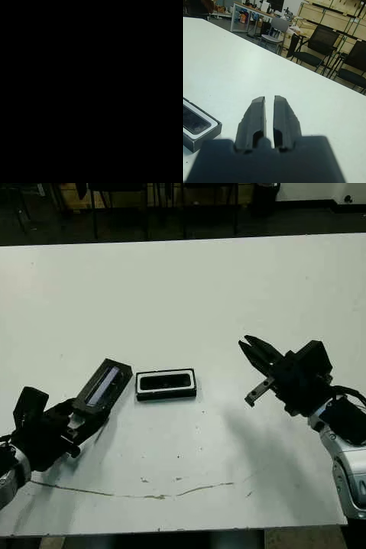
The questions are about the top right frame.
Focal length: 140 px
Query: How far is the surface at (362, 21) from where the picture was taken, in metres?
Result: The surface at (362, 21) is at a depth of 2.7 meters.
Query: Estimate the camera's range to the surface at (309, 41). (in metres)
Result: The surface at (309, 41) appears at a camera distance of 2.8 meters.
Query: Please report the distance between the lens and the surface at (259, 63). (in metres)
Result: Relative to the camera, the surface at (259, 63) sits at a depth of 0.5 meters.
Query: quick check: the surface at (327, 72) or the surface at (259, 78) closer to cam?
Result: Of the surface at (327, 72) and the surface at (259, 78), the one in front from the camera's view is the surface at (259, 78).
Query: Roughly how far is the surface at (327, 72) from the surface at (259, 63) in the actual scene, in metres?
Result: The actual distance between the surface at (327, 72) and the surface at (259, 63) is close to 2.5 meters.
